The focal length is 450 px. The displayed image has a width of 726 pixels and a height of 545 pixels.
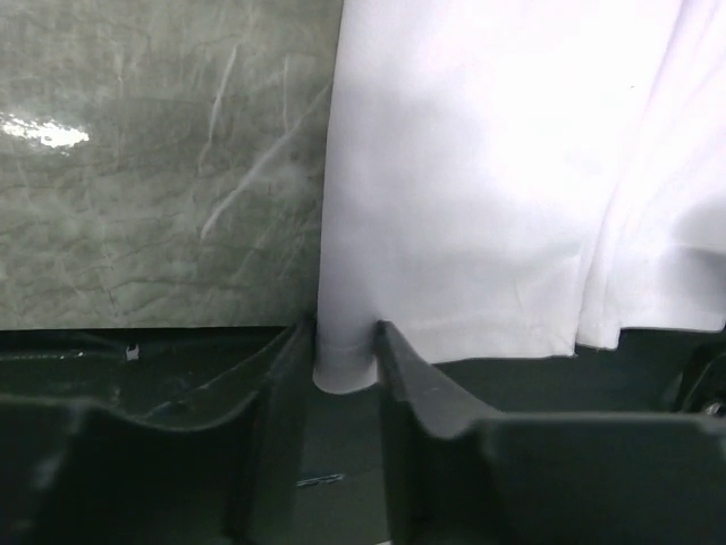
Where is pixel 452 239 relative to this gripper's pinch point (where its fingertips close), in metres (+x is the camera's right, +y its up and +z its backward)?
(0.036, 0.030, -0.001)

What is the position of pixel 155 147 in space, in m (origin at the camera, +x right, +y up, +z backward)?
(-0.051, 0.032, -0.110)

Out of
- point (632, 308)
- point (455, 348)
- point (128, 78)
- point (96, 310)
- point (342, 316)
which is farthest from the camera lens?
point (632, 308)

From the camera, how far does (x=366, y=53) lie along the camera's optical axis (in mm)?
115

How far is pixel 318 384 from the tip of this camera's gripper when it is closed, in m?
0.022

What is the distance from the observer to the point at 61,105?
0.324 ft

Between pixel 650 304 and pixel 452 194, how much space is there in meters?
0.128

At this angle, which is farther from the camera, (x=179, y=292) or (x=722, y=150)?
(x=722, y=150)

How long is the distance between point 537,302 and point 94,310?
0.500ft

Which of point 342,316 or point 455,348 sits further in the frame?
point 455,348

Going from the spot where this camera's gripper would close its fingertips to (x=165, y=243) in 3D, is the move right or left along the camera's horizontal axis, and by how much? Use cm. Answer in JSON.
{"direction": "left", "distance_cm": 4.8}

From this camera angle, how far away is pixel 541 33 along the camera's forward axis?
0.427ft

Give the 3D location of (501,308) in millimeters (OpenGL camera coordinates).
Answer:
(54, -13, -170)

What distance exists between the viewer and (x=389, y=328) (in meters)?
0.131

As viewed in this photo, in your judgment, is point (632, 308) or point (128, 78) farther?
point (632, 308)

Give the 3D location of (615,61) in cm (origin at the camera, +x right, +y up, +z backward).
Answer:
(8.2, 6.9, -14.2)

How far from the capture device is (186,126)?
0.110 m

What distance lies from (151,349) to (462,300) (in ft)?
0.345

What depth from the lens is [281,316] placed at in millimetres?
145

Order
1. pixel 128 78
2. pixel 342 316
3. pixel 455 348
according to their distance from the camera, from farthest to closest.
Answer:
pixel 455 348 → pixel 342 316 → pixel 128 78

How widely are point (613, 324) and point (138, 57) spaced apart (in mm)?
203

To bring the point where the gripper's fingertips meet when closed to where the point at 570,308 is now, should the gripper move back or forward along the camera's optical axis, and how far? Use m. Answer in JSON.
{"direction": "forward", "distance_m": 0.031}

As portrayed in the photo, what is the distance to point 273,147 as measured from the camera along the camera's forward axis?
0.121 metres

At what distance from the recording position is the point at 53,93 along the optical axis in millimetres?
97

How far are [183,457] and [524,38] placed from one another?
13.8 cm

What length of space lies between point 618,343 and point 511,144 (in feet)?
0.479

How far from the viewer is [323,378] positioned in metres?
0.151
